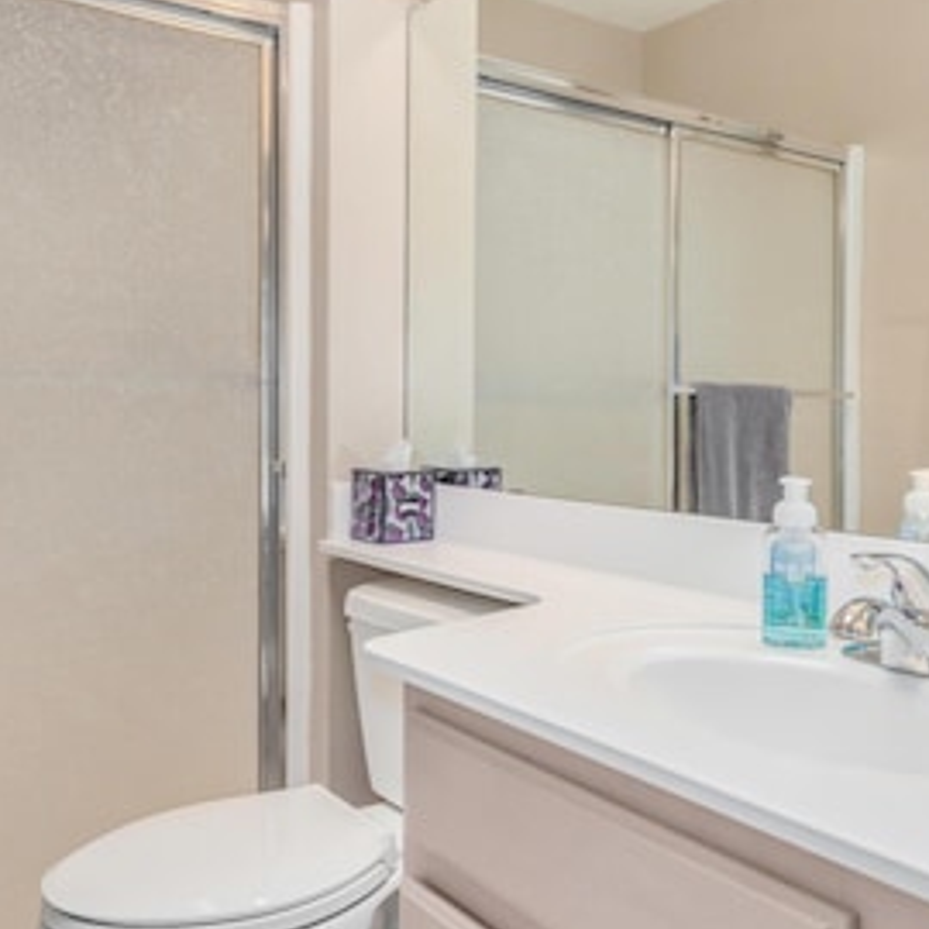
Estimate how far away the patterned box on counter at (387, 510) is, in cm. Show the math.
Edge pixels: (348, 505), (434, 505)
Actual span ≈ 15.4 cm
Span in the image = 434 - 348 = 86 px
Focal length ≈ 940 px
Depth = focal length × actual span / span in the image = 940 × 15.4 / 86 = 168.3 cm
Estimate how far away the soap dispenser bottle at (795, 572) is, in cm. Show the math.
Edge pixels: (796, 475), (796, 649)
Actual span ≈ 18.5 cm
Span in the image = 649 - 475 = 174 px
Depth = focal length × actual span / span in the image = 940 × 18.5 / 174 = 99.9 cm
